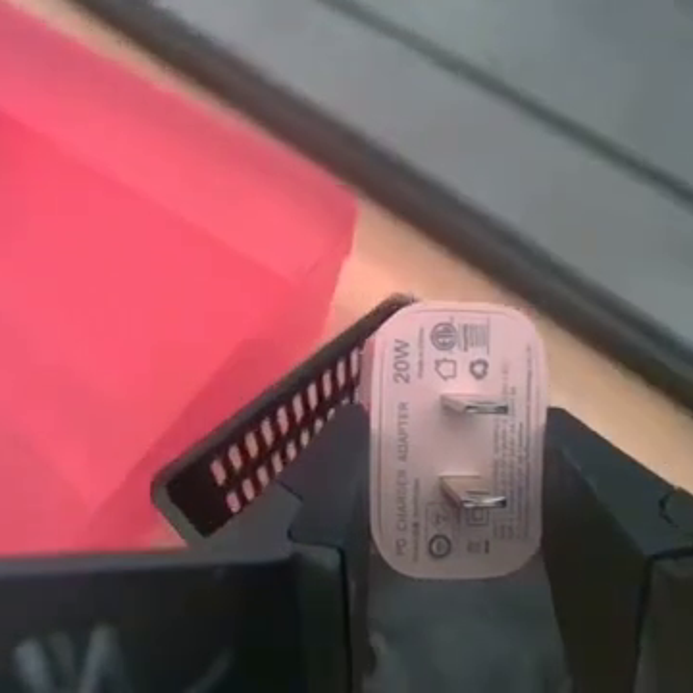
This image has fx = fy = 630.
How long does the pinkish-white wall-plug charger measure from end to end?
[A] 0.043 m
[B] 0.093 m
[A] 0.043 m
what is distance of the pinkish-white wall-plug charger to the camera
[A] 0.027 m
[B] 0.051 m
[C] 0.096 m
[C] 0.096 m
open gripper how much for the pinkish-white wall-plug charger? Measure in m.
0.027 m
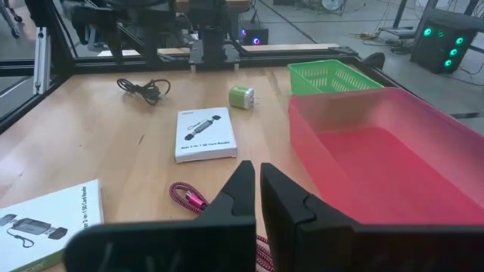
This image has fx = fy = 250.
what is distance of the small green plug to the camera
[A] 0.445 m
[B] 0.093 m
[C] 0.156 m
[D] 0.263 m
[A] 0.445 m
open gripper how much for the small green plug?
[A] 0.044 m
[B] 0.026 m
[A] 0.044 m
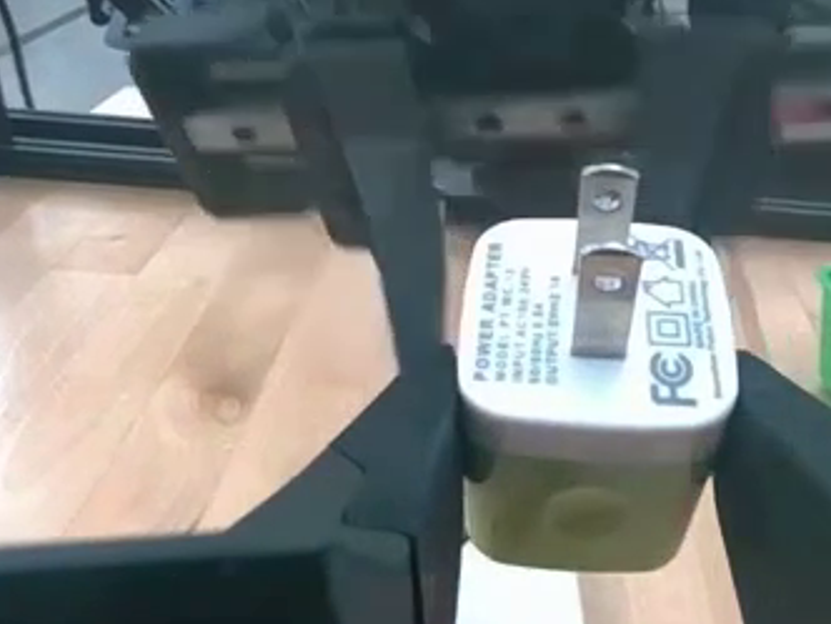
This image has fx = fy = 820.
what is distance of the small green-and-white power adapter to the camera
[A] 0.321 m
[B] 0.612 m
[C] 0.088 m
[D] 0.169 m
[C] 0.088 m
open gripper how much for the small green-and-white power adapter?
[A] 0.031 m
[B] 0.142 m
[C] 0.052 m
[D] 0.086 m
[A] 0.031 m
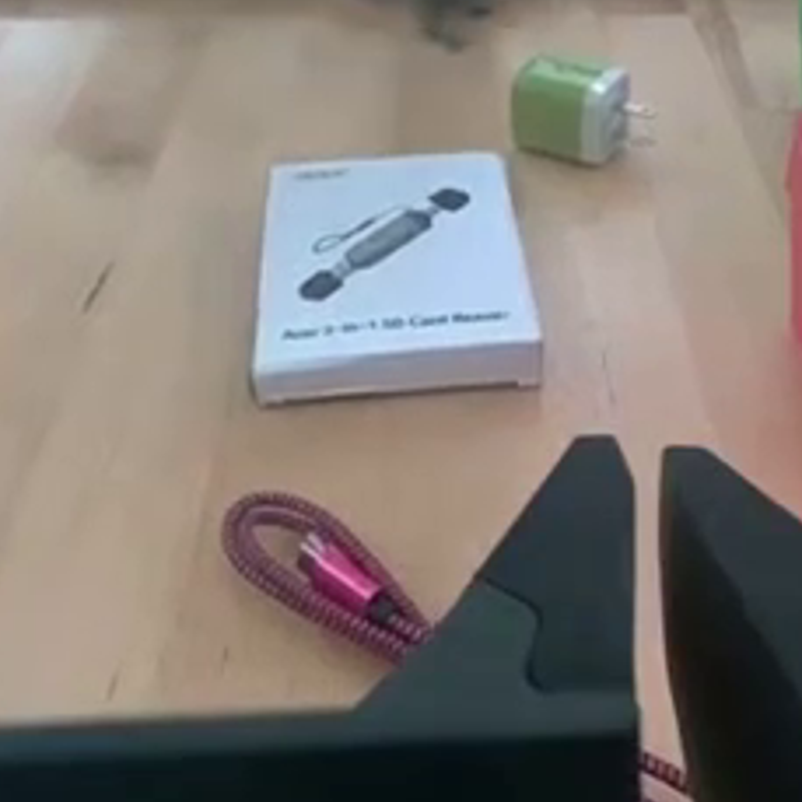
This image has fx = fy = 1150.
what is distance of the small green cube to the camera
[A] 0.704 m
[B] 0.438 m
[C] 0.273 m
[D] 1.129 m
[B] 0.438 m
open gripper how much for the small green cube?
[A] 0.047 m
[B] 0.017 m
[C] 0.010 m
[D] 0.029 m
[A] 0.047 m
